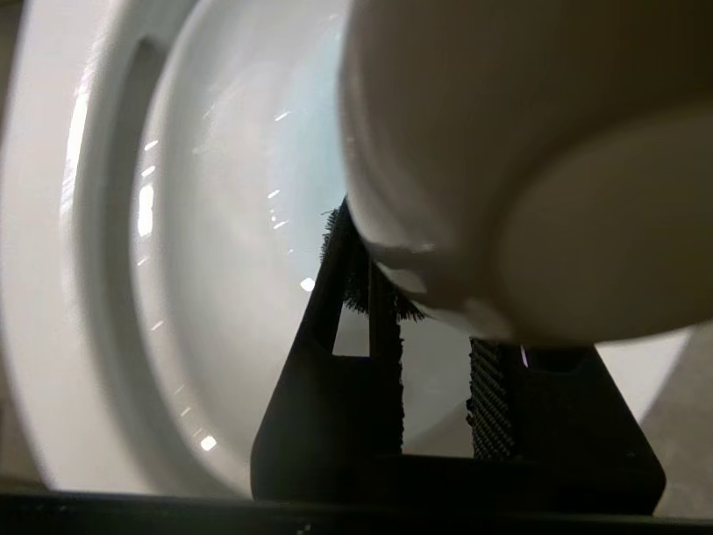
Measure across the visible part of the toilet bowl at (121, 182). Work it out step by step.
Physical span ≈ 21.5 cm
Opposite edges: (1, 166), (327, 210)
Span in the image = √((327 − 1)² + (210 − 166)²) = 329 px
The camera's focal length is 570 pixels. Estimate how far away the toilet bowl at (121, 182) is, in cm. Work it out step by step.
Depth = focal length × physical span ÷ span in the image = 570 × 21.5 ÷ 329 = 37.2 cm
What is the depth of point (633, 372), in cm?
27.5
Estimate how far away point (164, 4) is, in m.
0.316
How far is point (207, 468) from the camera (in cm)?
32.2
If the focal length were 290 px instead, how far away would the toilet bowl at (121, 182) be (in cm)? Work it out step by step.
Depth = focal length × physical span ÷ span in the image = 290 × 21.5 ÷ 329 = 19.0 cm
